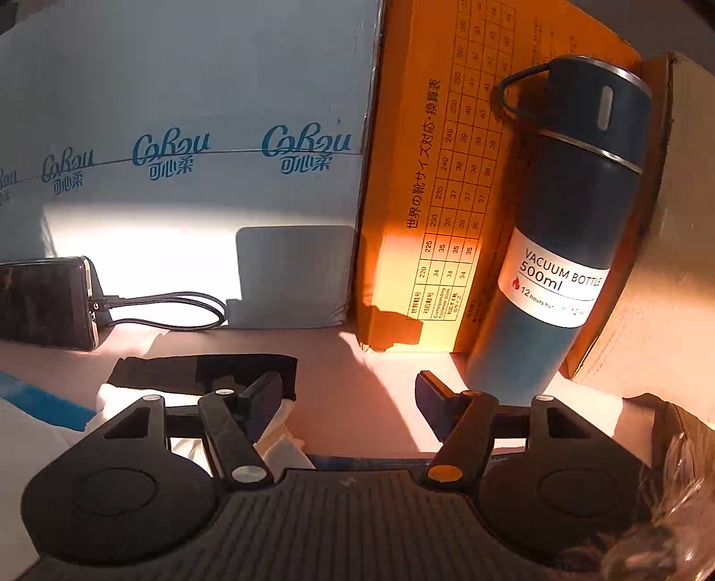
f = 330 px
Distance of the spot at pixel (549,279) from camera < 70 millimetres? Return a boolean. false
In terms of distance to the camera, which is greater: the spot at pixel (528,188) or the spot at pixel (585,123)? spot at pixel (528,188)
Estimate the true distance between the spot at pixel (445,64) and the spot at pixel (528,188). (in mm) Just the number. 81
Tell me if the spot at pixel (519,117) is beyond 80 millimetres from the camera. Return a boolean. true
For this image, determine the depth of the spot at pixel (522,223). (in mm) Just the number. 161
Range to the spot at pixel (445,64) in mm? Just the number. 141
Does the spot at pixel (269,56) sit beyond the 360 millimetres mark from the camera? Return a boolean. false
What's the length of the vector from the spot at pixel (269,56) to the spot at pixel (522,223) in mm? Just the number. 168
